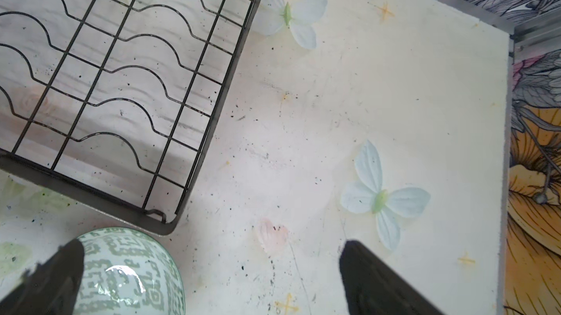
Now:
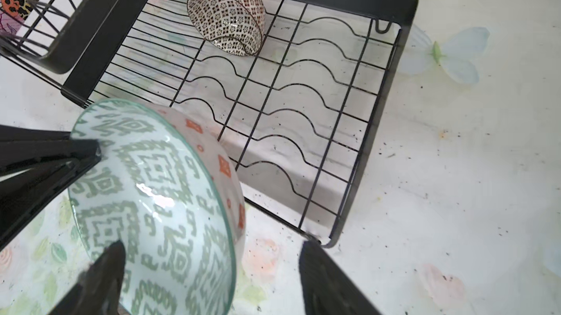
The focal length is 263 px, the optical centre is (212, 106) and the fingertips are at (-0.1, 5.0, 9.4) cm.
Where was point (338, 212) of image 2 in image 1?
[185, 184]
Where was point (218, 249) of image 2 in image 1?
out of view
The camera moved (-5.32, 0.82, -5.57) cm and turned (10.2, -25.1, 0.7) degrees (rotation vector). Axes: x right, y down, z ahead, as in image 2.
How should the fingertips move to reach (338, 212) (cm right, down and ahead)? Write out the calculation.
Same point in image 1: (185, 184)
Lens distortion: small
With the camera's turn undone = (185, 184) rotated by (-10.2, 25.1, -0.7) degrees = (308, 245)
Shift in y = 245 - 212 = 33 px
Pixels from centre = 245 - 106 = 139 px
Depth = (focal length × move down - pixels from centre × move ahead) / shift = (263 × 0.82 - 139 × (-5.57)) / 33 = (215.66 - (-774.23)) / 33 = 989.89 / 33 = 30.0 cm
Right of the camera ≈ 14.3 cm
Down from the camera ≈ 11.4 cm
From the fingertips = (right, down, depth) - fingertips = (14.3, 11.4, 30.0) - (-0.1, 5.0, 9.4) = (14.4, 6.4, 20.6) cm
Between the fingers? no
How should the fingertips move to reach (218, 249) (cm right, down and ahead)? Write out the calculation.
Same point in image 1: out of view, so can't triangulate
Depth by eye ≈ 14.8 cm
Right of the camera ≈ 0.3 cm
Down from the camera ≈ 7.5 cm
From the fingertips = (right, down, depth) - fingertips = (0.3, 7.5, 14.8) - (-0.1, 5.0, 9.4) = (0.4, 2.5, 5.4) cm
Between the fingers? no
